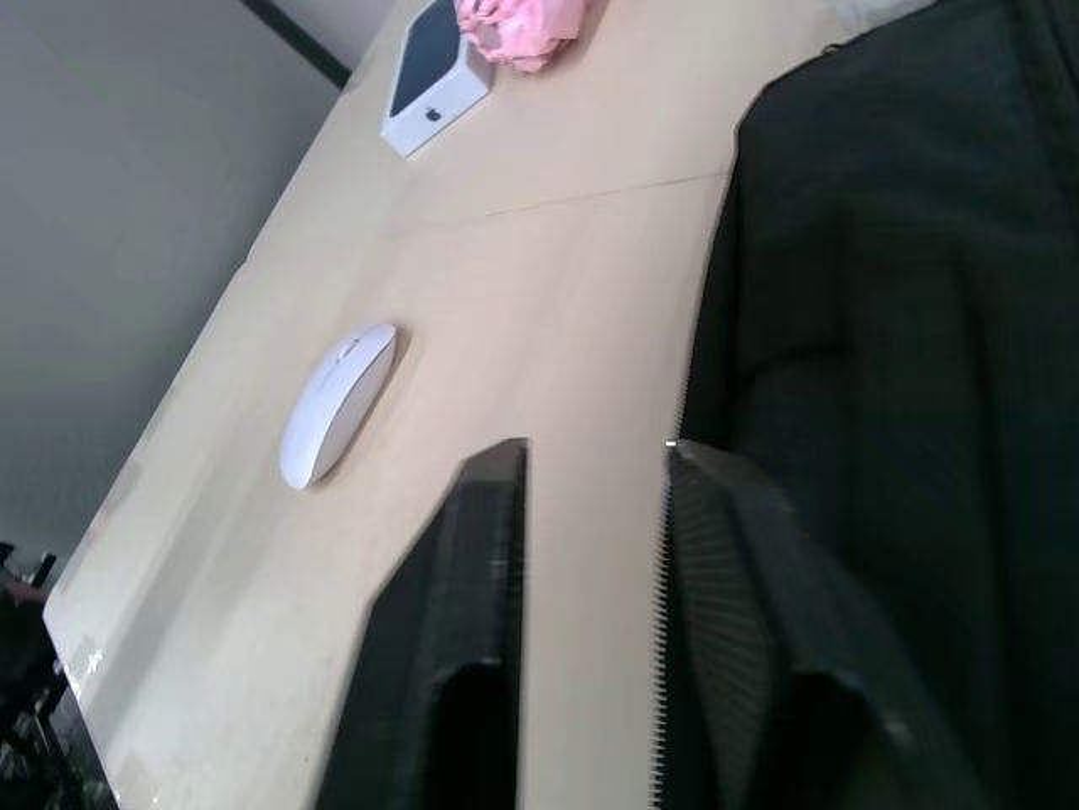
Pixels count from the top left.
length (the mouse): 10.9 cm
